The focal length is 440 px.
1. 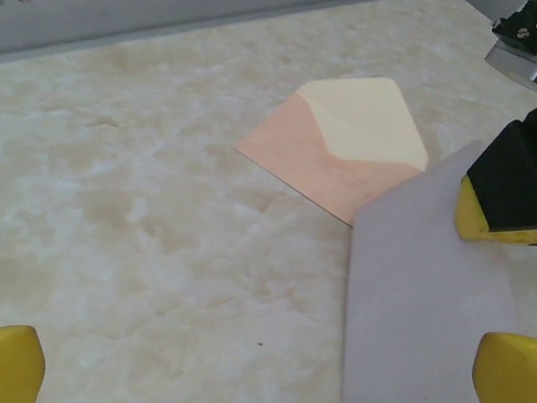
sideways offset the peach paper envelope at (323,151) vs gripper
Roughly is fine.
Right 65 mm.
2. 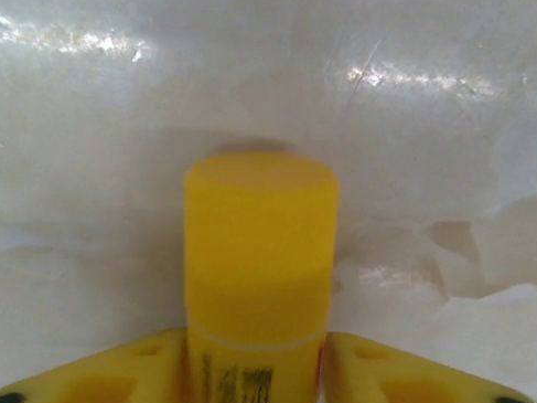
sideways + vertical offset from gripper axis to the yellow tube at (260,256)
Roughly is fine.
Right 0 mm, up 34 mm.
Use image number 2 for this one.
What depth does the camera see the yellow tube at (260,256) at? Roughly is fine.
Approx. 67 mm.
